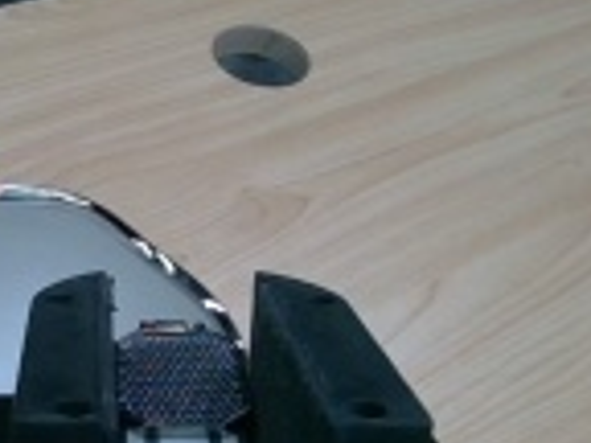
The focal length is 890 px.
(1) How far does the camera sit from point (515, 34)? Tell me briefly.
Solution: Approximately 52.9 cm.
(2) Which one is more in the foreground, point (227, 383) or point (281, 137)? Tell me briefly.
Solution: That's point (227, 383).
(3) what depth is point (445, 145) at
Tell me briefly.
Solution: The depth is 44.6 cm.
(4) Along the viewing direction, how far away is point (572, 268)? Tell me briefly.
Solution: Maybe 41.0 cm.
